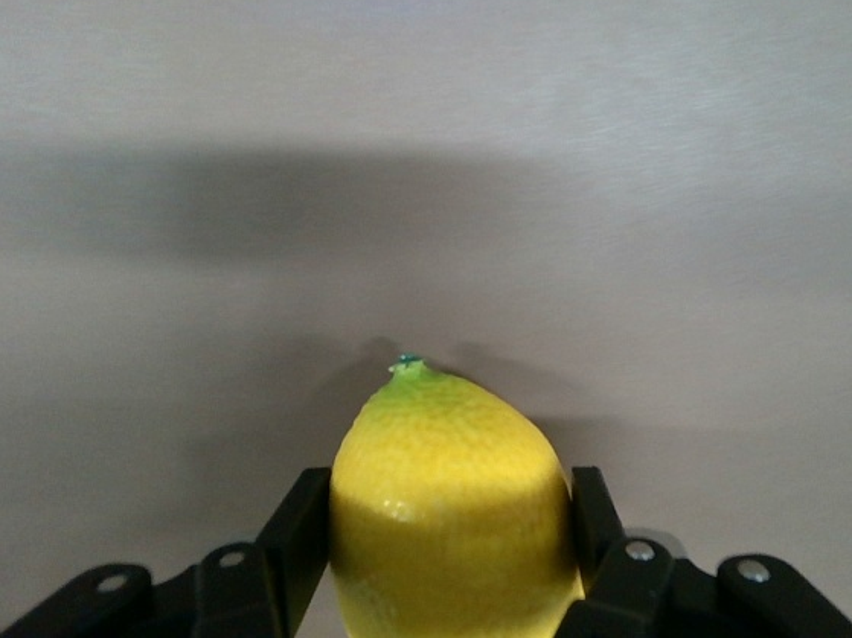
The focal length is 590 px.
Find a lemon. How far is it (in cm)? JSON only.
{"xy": [451, 539], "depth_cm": 12.3}
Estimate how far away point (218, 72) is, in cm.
15.3
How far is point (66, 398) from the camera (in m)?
0.171
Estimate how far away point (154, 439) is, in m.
0.176
